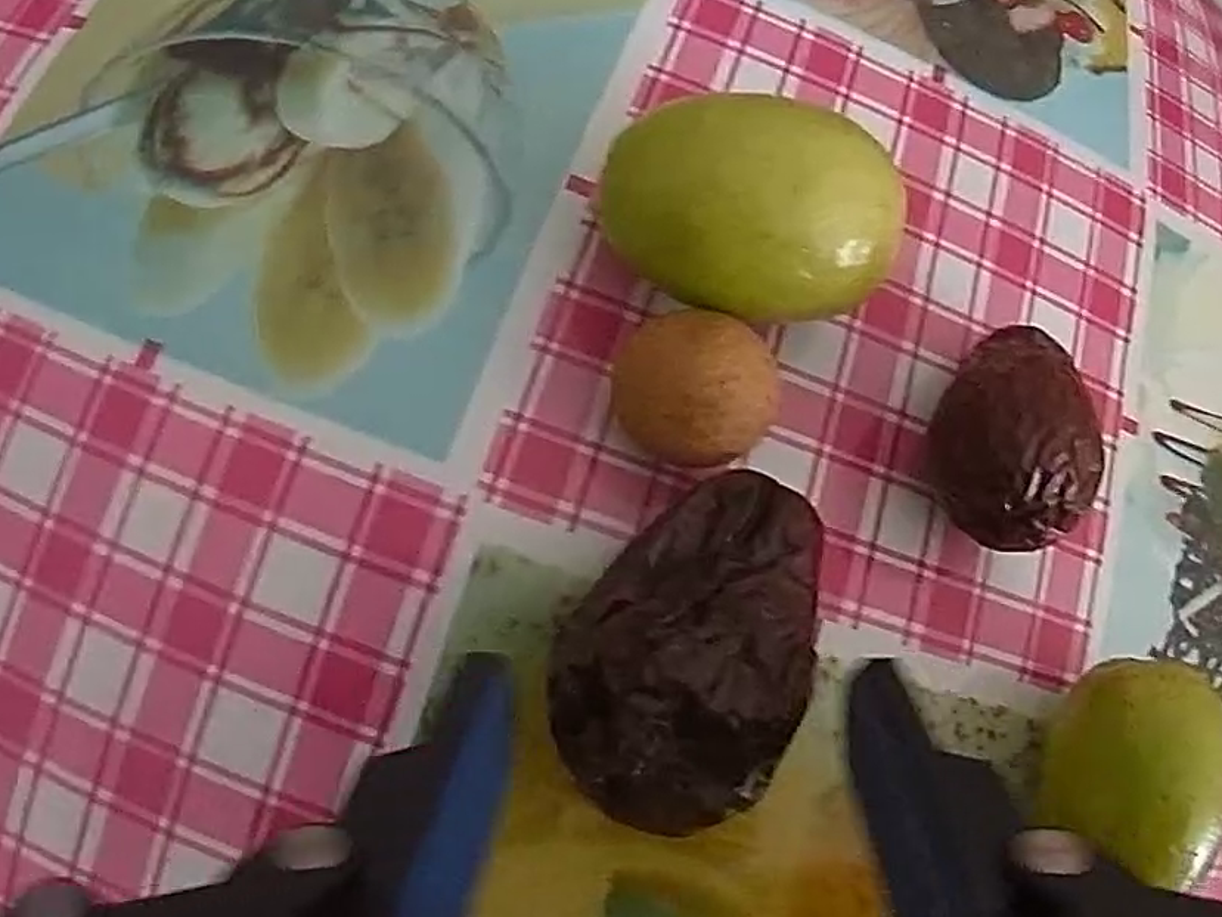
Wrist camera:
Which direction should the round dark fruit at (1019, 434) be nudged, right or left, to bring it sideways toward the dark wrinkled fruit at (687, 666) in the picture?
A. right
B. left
B. left
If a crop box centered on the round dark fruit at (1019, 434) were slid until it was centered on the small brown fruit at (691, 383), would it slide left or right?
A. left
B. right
A. left
